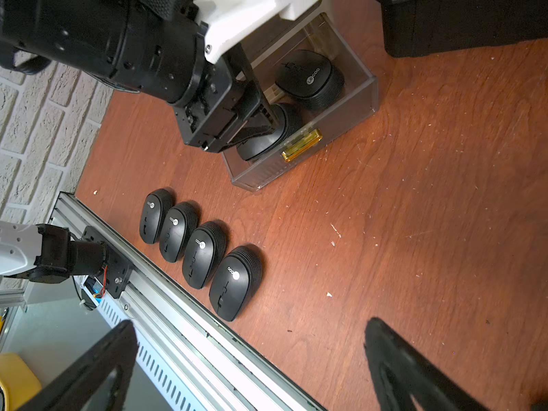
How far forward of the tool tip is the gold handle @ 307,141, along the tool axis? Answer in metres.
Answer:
The gold handle @ 307,141 is 0.215 metres ahead.
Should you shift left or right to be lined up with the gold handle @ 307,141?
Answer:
My answer: right.
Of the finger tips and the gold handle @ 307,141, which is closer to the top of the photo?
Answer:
The gold handle @ 307,141 is nearer the top of the photo than the finger tips.
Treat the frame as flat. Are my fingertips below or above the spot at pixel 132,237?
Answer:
The fingertips appear below the spot at pixel 132,237 in the frame.
